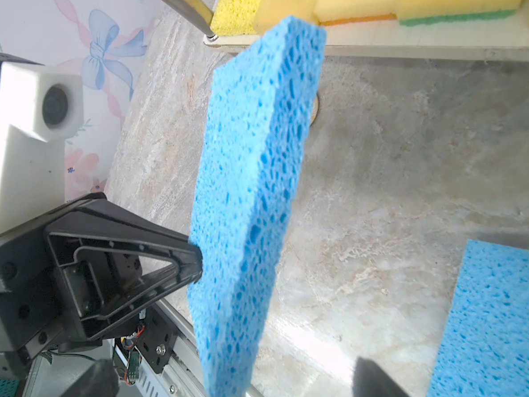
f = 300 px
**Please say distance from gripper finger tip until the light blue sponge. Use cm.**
about 5.6cm

